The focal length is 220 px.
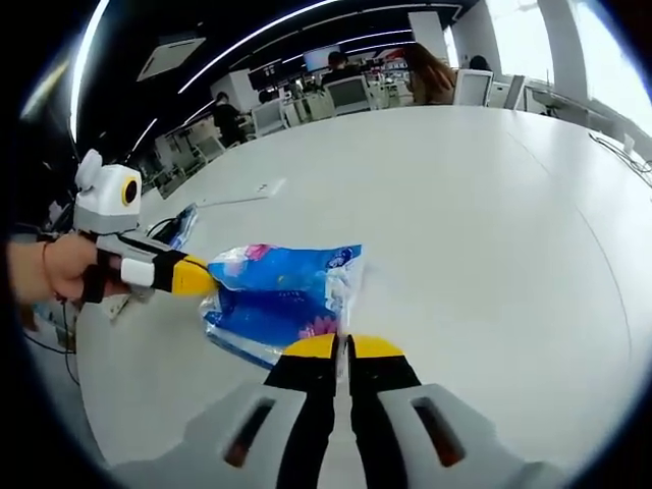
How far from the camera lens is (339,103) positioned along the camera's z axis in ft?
6.637

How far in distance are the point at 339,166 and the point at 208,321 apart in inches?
11.82

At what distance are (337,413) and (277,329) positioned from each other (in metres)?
0.073

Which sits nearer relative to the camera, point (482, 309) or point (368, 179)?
point (482, 309)

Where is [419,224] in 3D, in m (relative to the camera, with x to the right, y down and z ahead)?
(0.079, -0.013, 0.198)

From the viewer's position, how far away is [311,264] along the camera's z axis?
0.524ft

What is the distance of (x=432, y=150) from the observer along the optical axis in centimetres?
31.9

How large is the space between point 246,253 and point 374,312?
0.129m

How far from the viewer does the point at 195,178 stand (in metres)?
0.764

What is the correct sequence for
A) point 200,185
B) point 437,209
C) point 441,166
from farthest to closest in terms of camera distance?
point 200,185, point 441,166, point 437,209

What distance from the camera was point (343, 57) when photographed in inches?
73.78

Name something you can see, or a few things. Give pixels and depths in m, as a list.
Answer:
- strip (238, 193): 0.401 m

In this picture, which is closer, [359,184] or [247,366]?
[247,366]

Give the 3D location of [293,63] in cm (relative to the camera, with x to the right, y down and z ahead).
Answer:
(-90.3, -359.8, 329.5)

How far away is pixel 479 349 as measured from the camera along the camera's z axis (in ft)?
0.325

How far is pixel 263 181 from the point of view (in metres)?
0.403

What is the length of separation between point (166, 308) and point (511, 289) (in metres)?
0.364

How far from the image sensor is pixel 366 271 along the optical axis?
174 millimetres
